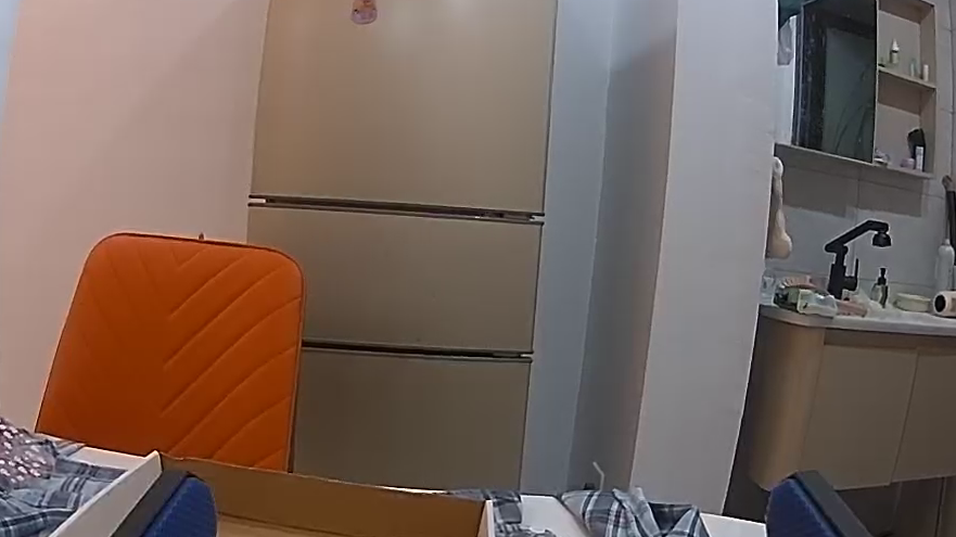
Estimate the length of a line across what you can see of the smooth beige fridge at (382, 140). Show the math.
Actual size ≈ 50.9 cm
Edges: (256, 131), (545, 153)
Size in the image = √((545 - 256)² + (153 - 131)²) = 290 px
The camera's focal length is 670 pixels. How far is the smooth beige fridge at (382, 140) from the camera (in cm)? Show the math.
Depth = focal length · actual size / size in the image = 670 · 50.9 / 290 = 117.6 cm
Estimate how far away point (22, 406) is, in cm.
157.0
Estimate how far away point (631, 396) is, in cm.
135.8
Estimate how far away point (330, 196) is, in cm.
111.6
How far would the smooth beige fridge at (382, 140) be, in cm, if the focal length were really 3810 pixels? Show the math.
Depth = focal length · actual size / size in the image = 3810 · 50.9 / 290 = 668.7 cm
